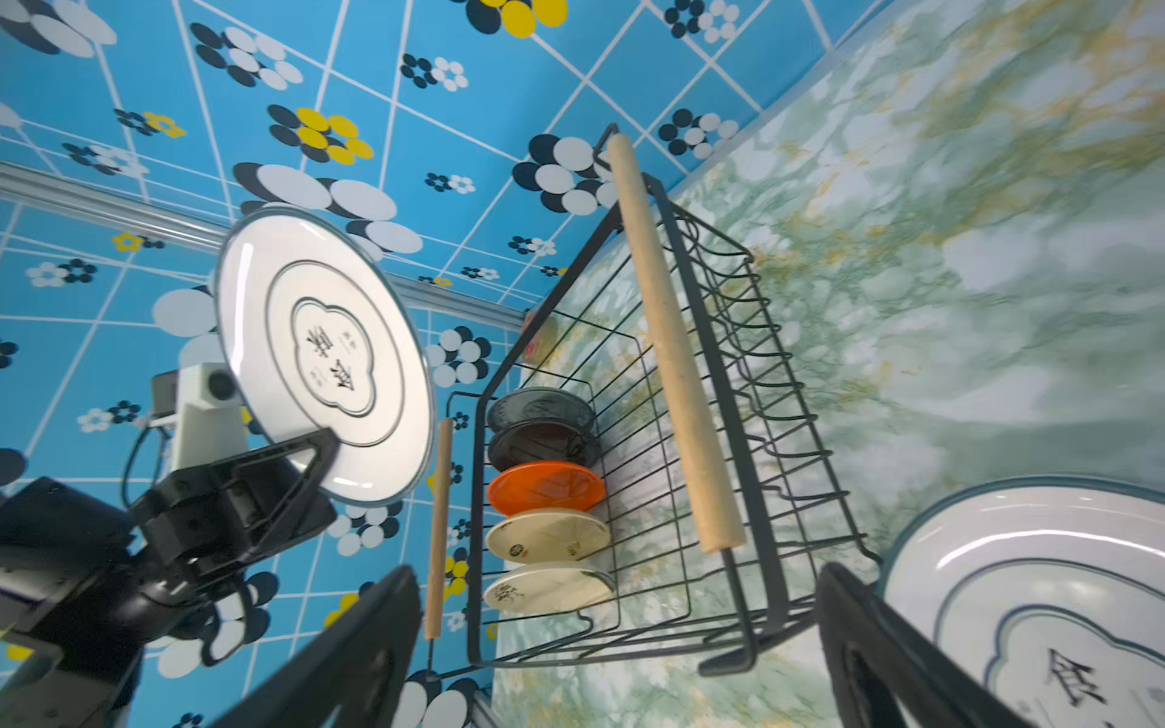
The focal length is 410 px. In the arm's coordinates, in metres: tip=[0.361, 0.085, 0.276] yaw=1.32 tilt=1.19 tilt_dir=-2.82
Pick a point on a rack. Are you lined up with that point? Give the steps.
Rack: at (714, 492)
Where the gripper would land, going straight down: (956, 562)
Error right in the image ~ -0.026 m
Error up in the image ~ 0.026 m
Image right, in the arm's axes = (cos(yaw), sin(yaw)) = (cos(1.32), sin(1.32)) = (0.248, 0.969)
Image up, in the arm's axes = (-sin(yaw), cos(yaw)) = (-0.969, 0.248)
Move = error right * image right + error up * image up = -0.026 * (0.248, 0.969) + 0.026 * (-0.969, 0.248) = (-0.032, -0.019) m
New position = tip + move = (0.361, 0.085) + (-0.032, -0.019) = (0.329, 0.066) m
Distance to move = sqrt((-0.032)**2 + (-0.019)**2) = 0.037 m
Lined up (within 0.02 m)? 0.037 >= 0.02, so no
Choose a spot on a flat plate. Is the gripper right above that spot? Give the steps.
Flat plate: at (1039, 567)
Where the gripper would land, going straight down: (956, 562)
Error right in the image ~ 0.033 m
Error up in the image ~ -0.002 m
Image right, in the arm's axes = (cos(yaw), sin(yaw)) = (cos(1.32), sin(1.32)) = (0.248, 0.969)
Image up, in the arm's axes = (-sin(yaw), cos(yaw)) = (-0.969, 0.248)
Move = error right * image right + error up * image up = 0.033 * (0.248, 0.969) + (-0.002) * (-0.969, 0.248) = (0.010, 0.031) m
New position = tip + move = (0.361, 0.085) + (0.010, 0.031) = (0.371, 0.116) m
Distance to move = sqrt(0.010**2 + 0.031**2) = 0.033 m
Lined up (within 0.02 m)? 0.033 >= 0.02, so no
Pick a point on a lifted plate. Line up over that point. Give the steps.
Lifted plate: at (327, 353)
Where the gripper would land, going straight down: (956, 562)
Error right in the image ~ -0.238 m
Error up in the image ~ 0.124 m
Image right, in the arm's axes = (cos(yaw), sin(yaw)) = (cos(1.32), sin(1.32)) = (0.248, 0.969)
Image up, in the arm's axes = (-sin(yaw), cos(yaw)) = (-0.969, 0.248)
Move = error right * image right + error up * image up = -0.238 * (0.248, 0.969) + 0.124 * (-0.969, 0.248) = (-0.179, -0.200) m
New position = tip + move = (0.361, 0.085) + (-0.179, -0.200) = (0.182, -0.115) m
Distance to move = sqrt((-0.179)**2 + (-0.200)**2) = 0.268 m
Lined up already (within 0.02 m)? 0.268 >= 0.02, so no
